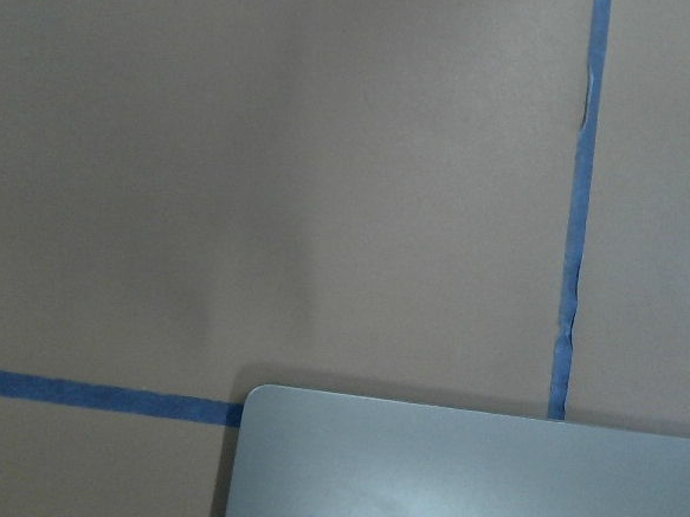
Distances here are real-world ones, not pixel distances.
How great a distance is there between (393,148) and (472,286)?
0.075 meters

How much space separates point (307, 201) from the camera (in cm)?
24.8

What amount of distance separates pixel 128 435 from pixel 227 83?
156 millimetres

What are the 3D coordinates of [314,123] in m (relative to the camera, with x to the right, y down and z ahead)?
(-0.014, -0.062, 0.251)

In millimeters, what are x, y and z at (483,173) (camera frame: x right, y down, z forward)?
(67, -41, 265)

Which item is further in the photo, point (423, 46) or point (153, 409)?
point (423, 46)

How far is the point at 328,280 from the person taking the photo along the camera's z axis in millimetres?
248

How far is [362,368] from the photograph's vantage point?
9.76 inches

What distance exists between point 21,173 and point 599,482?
0.290m

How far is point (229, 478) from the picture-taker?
0.769 feet

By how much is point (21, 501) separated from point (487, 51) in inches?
11.19

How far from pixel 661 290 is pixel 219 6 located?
0.256 meters

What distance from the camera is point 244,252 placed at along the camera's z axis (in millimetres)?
242

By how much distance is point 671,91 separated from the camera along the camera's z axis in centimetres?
28.8

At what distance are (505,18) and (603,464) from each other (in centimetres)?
22.2

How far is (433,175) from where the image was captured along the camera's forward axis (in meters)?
0.260

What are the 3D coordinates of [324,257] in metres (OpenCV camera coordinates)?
(-0.009, -0.001, 0.248)

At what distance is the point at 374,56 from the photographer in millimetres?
258

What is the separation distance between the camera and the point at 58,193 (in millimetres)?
229

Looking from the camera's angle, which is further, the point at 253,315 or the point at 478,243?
the point at 478,243

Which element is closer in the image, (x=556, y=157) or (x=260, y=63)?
(x=260, y=63)
